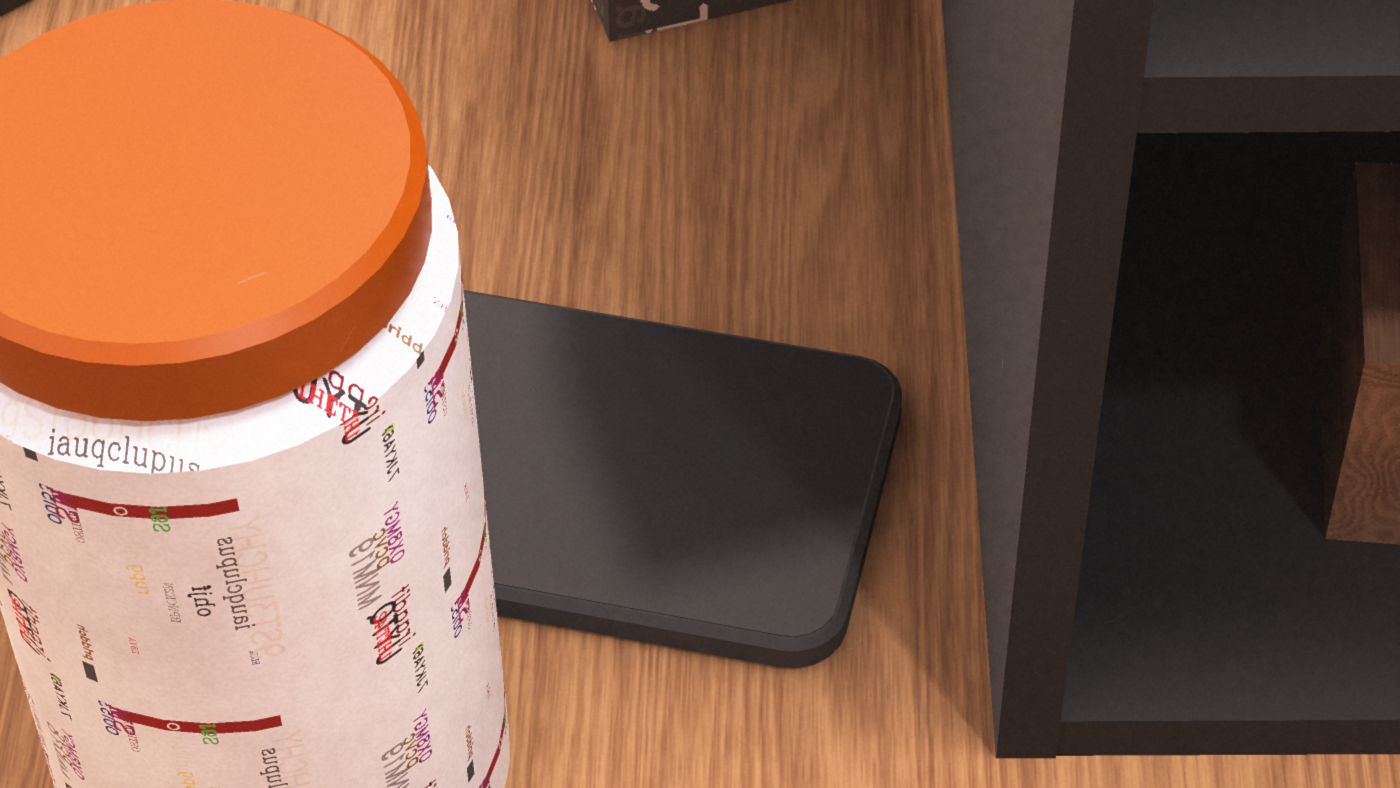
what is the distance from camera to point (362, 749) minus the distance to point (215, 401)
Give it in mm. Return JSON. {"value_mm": 63}
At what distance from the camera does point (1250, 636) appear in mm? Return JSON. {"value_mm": 536}
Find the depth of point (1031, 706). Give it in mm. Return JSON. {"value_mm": 521}
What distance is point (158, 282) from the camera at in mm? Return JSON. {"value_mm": 405}
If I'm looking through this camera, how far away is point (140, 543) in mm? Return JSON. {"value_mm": 422}
